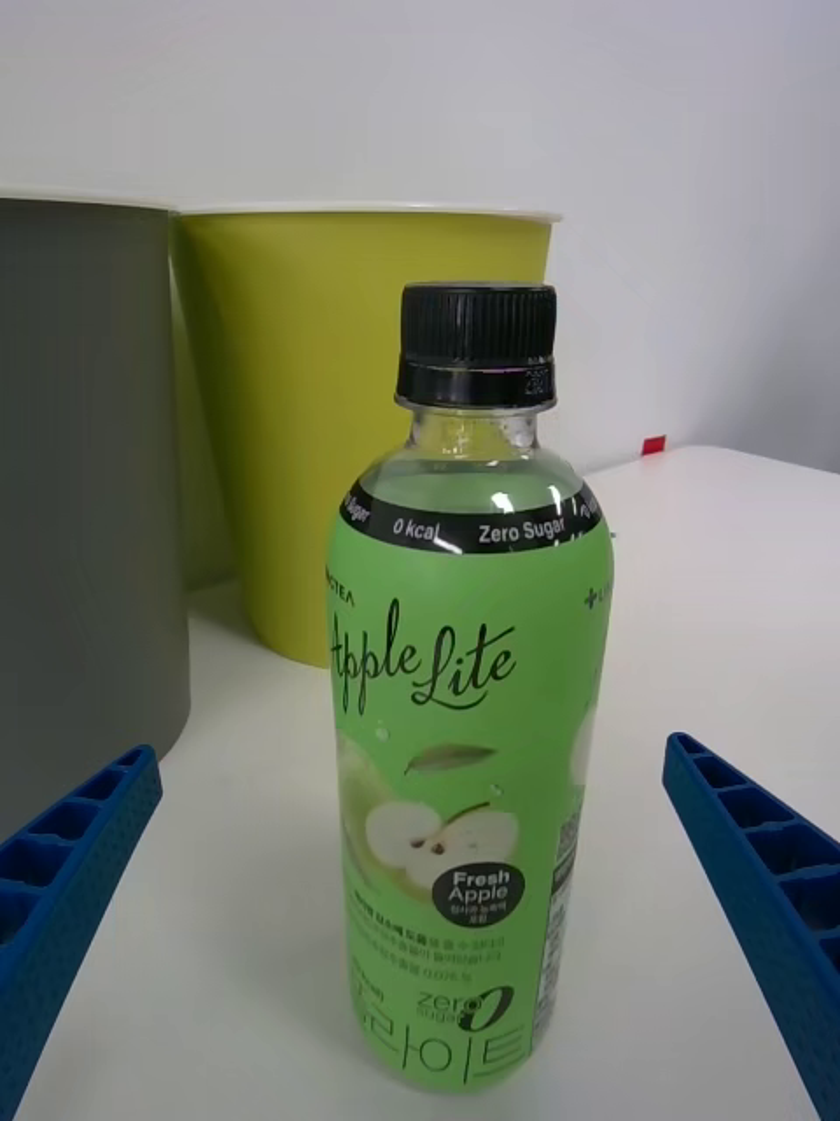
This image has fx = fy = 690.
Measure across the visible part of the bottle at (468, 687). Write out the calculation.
True size ≈ 5.7 cm
Edge pixels: (333, 687), (597, 687)
Size in pixels = 597 − 333 = 264 px
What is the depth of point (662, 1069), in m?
0.193
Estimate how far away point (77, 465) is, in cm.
23.3
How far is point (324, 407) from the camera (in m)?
0.312
